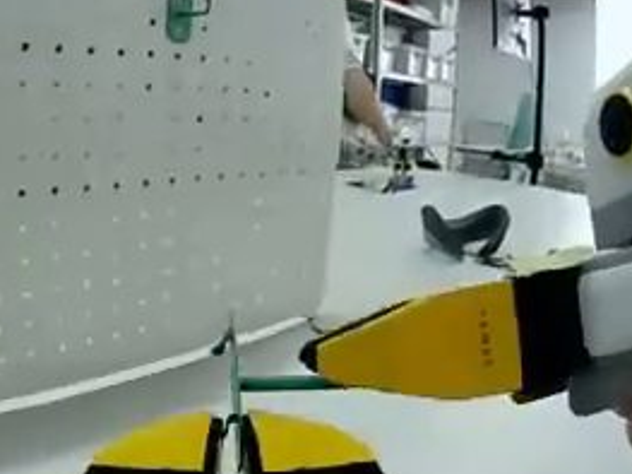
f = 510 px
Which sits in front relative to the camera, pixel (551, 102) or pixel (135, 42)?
Pixel (135, 42).

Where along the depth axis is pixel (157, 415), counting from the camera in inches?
15.0 inches.

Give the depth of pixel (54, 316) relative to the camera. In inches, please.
14.0 inches.

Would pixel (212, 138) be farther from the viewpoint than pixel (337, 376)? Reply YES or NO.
YES.

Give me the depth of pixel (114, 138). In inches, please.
14.1 inches.

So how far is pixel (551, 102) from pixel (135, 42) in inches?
225.2 inches.

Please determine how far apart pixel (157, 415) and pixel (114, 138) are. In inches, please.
8.8 inches.

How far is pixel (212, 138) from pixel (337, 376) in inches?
13.7 inches.

